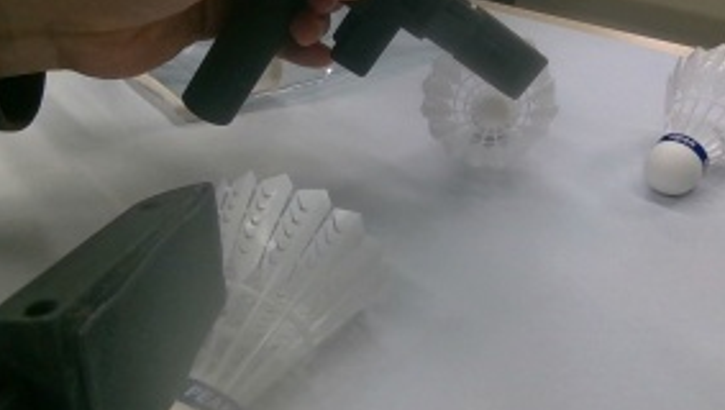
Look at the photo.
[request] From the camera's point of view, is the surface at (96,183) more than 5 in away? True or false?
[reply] true
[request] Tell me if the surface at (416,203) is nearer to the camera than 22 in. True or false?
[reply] true
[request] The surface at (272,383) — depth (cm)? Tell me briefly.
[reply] From the lens, the surface at (272,383) is about 16.4 cm away.
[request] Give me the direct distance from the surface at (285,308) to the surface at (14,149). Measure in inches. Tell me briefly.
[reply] The surface at (285,308) and the surface at (14,149) sit about 10.0 in from each other.
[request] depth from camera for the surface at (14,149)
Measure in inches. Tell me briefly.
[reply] In camera coordinates, the surface at (14,149) has a depth of 13.3 in.
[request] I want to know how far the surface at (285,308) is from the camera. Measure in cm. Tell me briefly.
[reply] The estimated depth of the surface at (285,308) from the camera is 16.3 cm.
